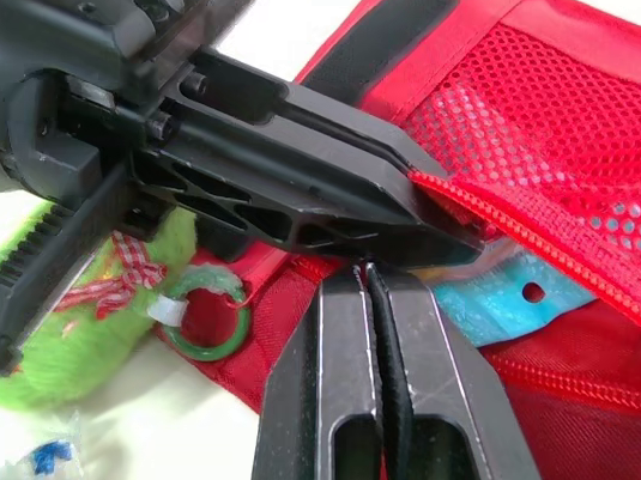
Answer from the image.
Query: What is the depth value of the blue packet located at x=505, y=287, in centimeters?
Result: around 11.3cm
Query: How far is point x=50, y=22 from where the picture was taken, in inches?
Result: around 3.0in
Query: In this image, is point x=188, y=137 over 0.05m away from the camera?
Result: yes
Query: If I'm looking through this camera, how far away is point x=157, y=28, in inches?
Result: around 3.3in
